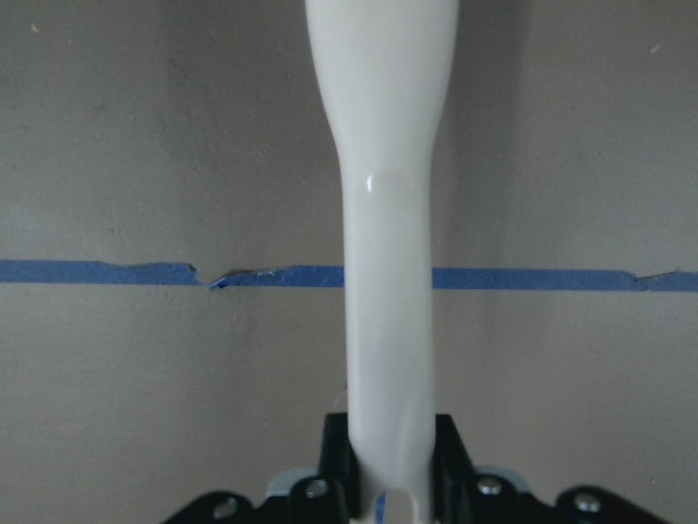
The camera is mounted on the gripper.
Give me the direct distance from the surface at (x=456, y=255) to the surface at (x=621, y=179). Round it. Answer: 7 centimetres
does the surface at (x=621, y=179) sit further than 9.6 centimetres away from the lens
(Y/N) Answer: Y
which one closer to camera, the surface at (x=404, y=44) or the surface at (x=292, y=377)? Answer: the surface at (x=404, y=44)
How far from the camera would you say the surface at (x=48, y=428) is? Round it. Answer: 23 centimetres
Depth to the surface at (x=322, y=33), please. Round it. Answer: 14 centimetres
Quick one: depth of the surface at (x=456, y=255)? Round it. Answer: 21 centimetres
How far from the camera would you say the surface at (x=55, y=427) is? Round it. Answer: 23 centimetres
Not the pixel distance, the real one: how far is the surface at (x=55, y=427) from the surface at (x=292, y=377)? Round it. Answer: 11 centimetres
